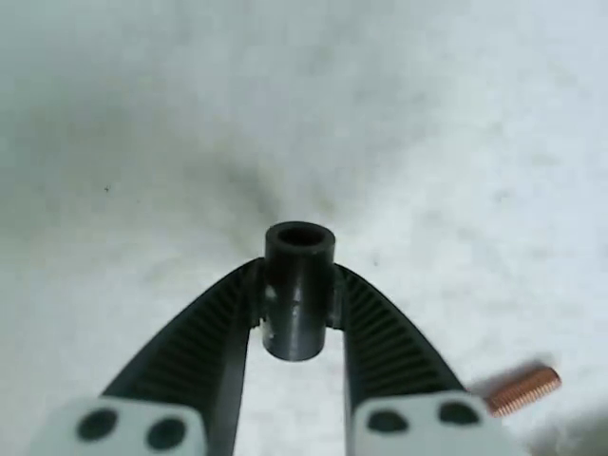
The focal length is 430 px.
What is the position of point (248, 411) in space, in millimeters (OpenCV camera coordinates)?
(-23, 66, 155)

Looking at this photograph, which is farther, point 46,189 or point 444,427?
point 46,189

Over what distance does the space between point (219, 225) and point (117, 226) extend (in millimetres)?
31

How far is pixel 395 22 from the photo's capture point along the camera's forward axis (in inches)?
4.85

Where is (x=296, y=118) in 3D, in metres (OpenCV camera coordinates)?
(-0.005, -0.033, 0.128)

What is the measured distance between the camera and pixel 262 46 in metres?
0.122

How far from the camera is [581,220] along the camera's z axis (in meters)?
0.145

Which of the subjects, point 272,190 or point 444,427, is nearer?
point 444,427

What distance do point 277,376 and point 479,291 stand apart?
0.077 meters

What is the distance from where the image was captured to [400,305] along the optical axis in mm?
148

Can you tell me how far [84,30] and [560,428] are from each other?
214mm

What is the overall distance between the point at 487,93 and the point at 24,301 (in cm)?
15.9

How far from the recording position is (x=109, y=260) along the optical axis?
0.136 meters

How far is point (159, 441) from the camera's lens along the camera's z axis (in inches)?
2.86

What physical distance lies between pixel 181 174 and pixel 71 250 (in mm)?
43

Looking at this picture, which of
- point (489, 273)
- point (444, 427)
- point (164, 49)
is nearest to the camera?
point (444, 427)

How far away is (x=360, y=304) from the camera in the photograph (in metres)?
0.110

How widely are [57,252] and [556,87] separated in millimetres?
162

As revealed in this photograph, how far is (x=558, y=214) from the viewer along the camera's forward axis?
0.471ft

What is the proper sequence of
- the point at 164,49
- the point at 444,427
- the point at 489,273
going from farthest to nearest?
the point at 489,273 → the point at 164,49 → the point at 444,427

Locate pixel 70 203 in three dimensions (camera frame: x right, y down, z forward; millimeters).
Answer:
(-73, -7, 130)

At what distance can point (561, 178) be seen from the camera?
0.140 m
